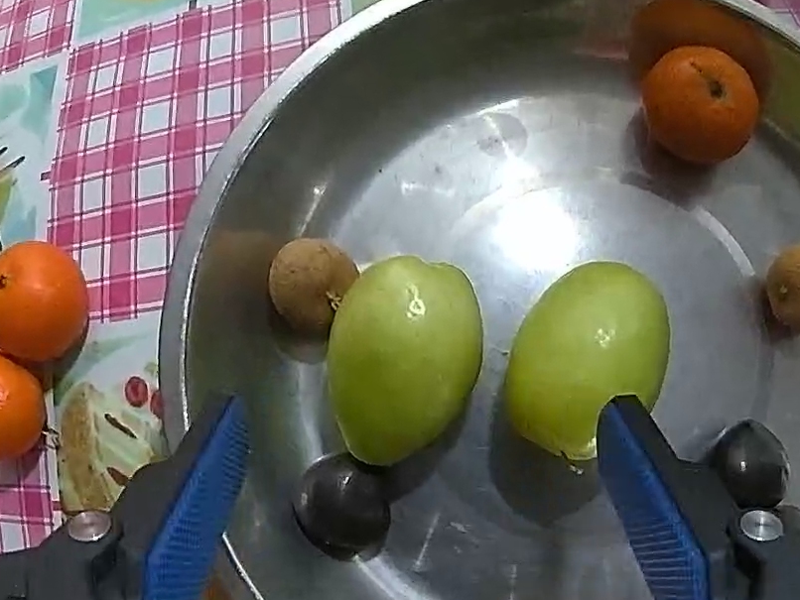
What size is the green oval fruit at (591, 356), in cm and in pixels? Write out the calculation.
Actual size ≈ 4.9 cm
Opposite edges: (546, 448), (635, 270)
Apparent size = √((635 - 546)² + (448 - 270)²) = 199 px
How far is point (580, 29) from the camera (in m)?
0.185
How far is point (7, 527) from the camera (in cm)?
16.8
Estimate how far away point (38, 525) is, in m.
0.168
